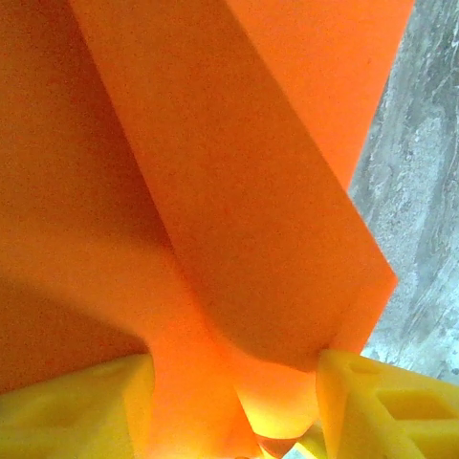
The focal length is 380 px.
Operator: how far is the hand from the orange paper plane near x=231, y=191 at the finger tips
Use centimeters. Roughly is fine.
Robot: about 5 centimeters
